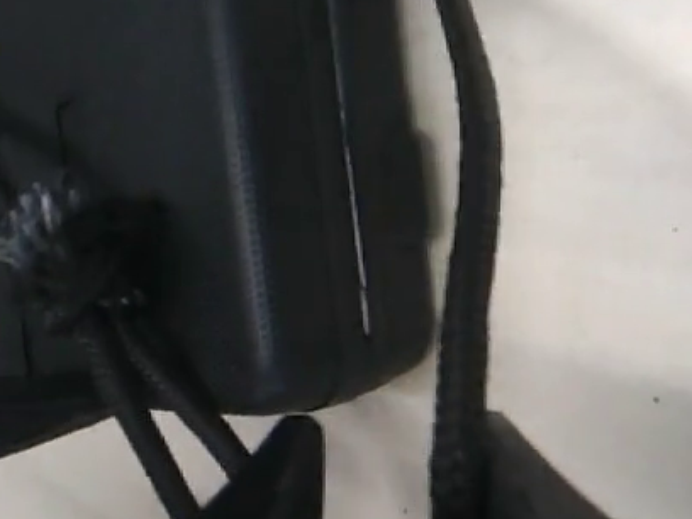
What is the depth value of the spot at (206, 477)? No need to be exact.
28 cm
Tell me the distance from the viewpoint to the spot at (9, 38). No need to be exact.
24 cm
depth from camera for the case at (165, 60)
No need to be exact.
19 cm
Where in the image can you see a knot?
(55, 246)
